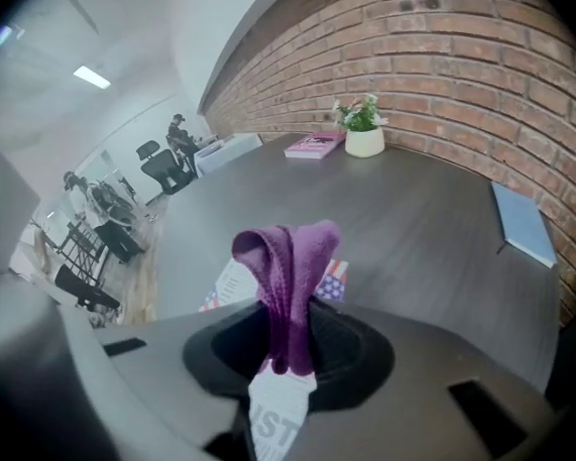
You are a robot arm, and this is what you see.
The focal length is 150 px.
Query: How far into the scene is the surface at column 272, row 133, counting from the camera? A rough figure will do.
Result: 1.02 m
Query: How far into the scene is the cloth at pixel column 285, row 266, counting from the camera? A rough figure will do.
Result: 0.10 m
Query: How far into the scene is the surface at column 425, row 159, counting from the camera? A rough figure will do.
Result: 0.33 m
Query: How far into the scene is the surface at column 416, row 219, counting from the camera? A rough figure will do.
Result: 0.22 m
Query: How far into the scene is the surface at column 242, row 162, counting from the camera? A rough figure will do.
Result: 0.67 m
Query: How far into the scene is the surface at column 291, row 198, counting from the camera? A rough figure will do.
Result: 0.36 m
